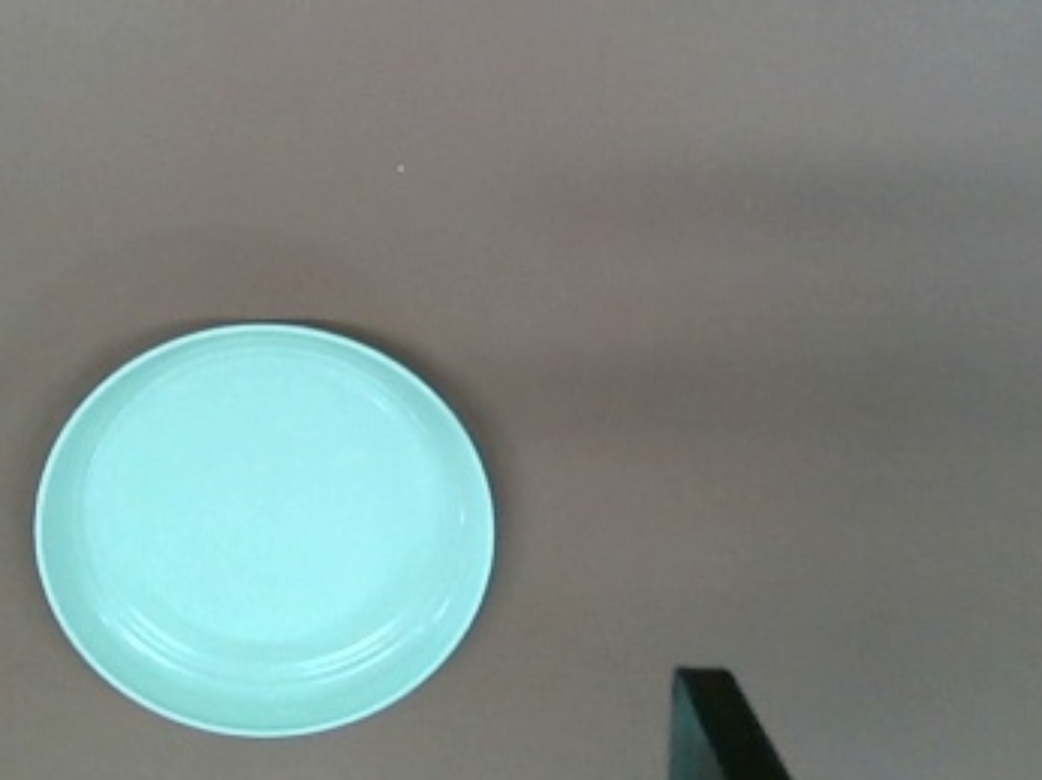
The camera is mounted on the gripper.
Query: teleop here, will the blue plate near (266, 534) fit between the pads at 10 centimeters open? Write 1 for yes and 0 for no.
Result: 0
Query: Could you estimate how far the blue plate near (266, 534) is from the camera in cm? Digits only.
Result: 52.4
